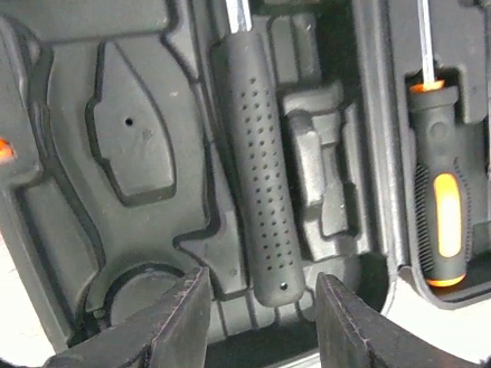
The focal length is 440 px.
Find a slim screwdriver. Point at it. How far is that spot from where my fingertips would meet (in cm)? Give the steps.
Where the fingertips would meet: at (261, 280), depth ≈ 14.9 cm
Slim screwdriver: at (251, 98), depth ≈ 16.5 cm
Ahead = object depth − fingertip depth = 16.5 − 14.9 = 1.6 cm
Right of the fingertips ≈ -0.4 cm
Down from the fingertips ≈ -6.6 cm
Total distance = √(ahead² + right² + down²) = √(1.6² + (-0.4)² + (-6.6)²) = 6.8 cm
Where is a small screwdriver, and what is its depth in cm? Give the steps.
Location: (442, 206)
Edge pixels: (413, 124), (455, 122)
Size in the image = √((455 − 413)² + (124 − 122)²) = 42 px
Physical size ≈ 1.9 cm
Depth = focal length × physical size / size in the image = 440 × 1.9 / 42 = 19.9 cm
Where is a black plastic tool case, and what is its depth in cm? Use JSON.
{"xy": [96, 76], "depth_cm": 15.6}
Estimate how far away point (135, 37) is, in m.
0.165
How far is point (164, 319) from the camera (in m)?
0.099
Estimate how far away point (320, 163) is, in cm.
18.2
